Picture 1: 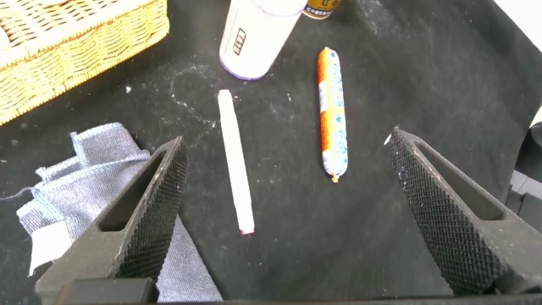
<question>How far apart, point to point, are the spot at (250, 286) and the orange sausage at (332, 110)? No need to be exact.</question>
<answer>I get 8 inches.</answer>
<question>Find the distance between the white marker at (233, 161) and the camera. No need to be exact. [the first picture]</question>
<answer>That's 11 inches.</answer>
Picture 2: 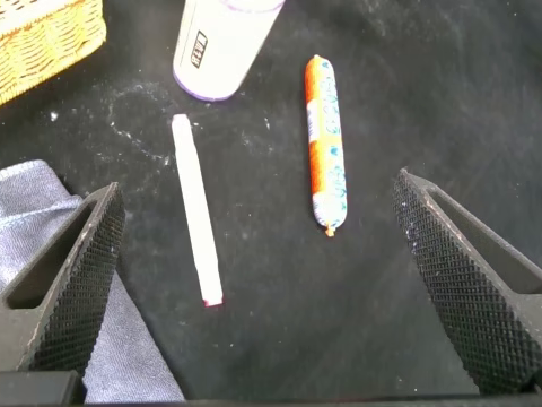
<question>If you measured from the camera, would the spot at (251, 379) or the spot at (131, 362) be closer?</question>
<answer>It looks like the spot at (131, 362) is nearer.</answer>
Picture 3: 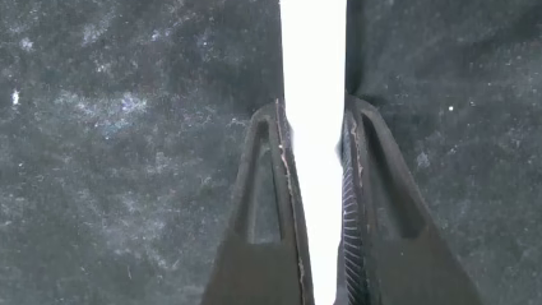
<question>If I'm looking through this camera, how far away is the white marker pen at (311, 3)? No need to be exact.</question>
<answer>Close to 4 inches.</answer>
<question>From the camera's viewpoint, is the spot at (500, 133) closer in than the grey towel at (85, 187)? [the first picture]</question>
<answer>no</answer>
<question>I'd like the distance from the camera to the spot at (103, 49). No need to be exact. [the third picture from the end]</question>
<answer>That's 10 inches.</answer>
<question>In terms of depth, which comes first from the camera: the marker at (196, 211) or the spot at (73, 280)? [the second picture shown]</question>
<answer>The spot at (73, 280) is nearer.</answer>
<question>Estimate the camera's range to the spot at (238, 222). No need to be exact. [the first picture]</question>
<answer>Estimated at 11 inches.</answer>
